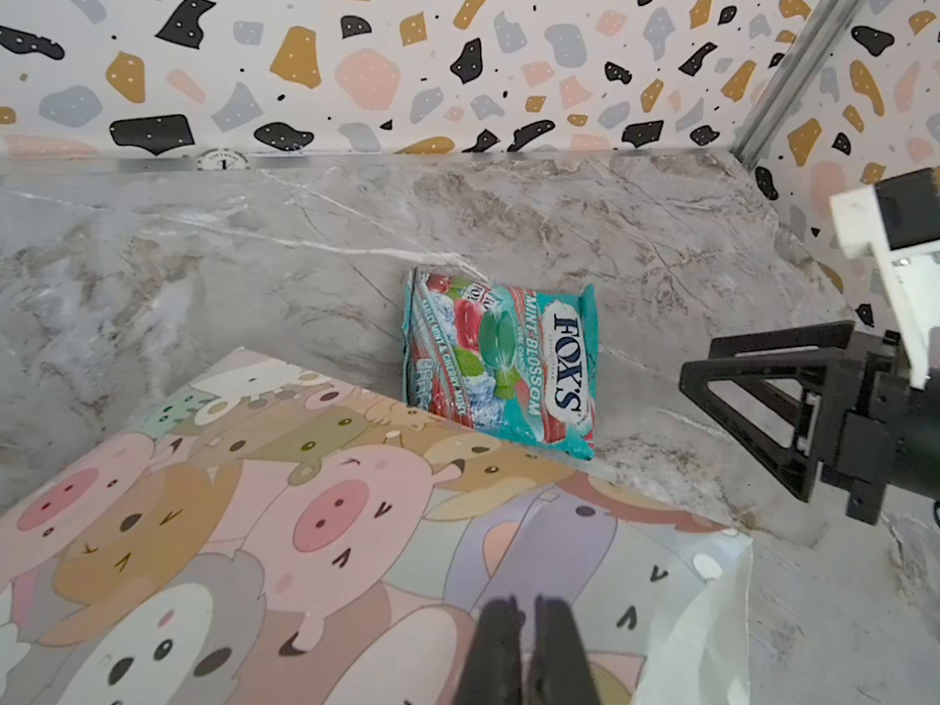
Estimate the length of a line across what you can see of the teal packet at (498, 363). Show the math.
Actual size ≈ 13.9 cm
Edge pixels: (405, 355), (594, 373)
Apparent size = √((594 - 405)² + (373 - 355)²) = 190 px
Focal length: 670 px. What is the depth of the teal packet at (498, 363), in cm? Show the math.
Depth = focal length · actual size / apparent size = 670 · 13.9 / 190 = 49.0 cm
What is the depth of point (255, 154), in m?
0.581
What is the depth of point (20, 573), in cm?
22.9
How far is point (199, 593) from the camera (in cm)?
19.5
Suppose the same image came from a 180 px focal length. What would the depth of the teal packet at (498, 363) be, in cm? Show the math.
Depth = focal length · actual size / apparent size = 180 · 13.9 / 190 = 13.2 cm
